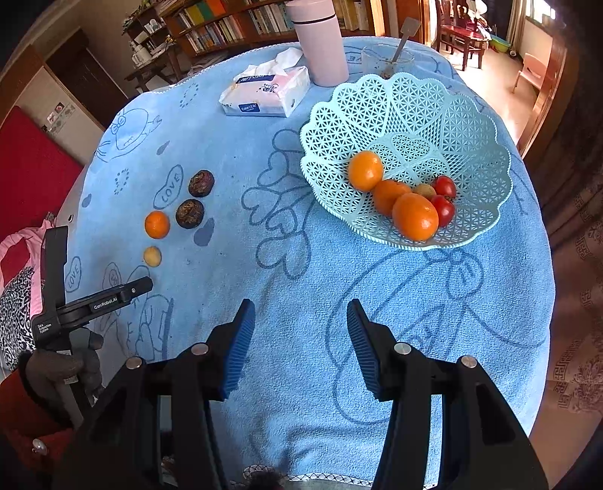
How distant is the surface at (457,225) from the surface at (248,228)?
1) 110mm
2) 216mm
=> 2
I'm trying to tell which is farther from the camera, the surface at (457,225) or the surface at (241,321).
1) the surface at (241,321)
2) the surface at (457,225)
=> 2
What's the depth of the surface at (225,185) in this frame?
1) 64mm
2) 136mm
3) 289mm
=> 3
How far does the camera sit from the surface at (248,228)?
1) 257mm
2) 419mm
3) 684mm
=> 1
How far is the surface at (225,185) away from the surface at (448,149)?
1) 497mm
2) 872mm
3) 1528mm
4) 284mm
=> 4
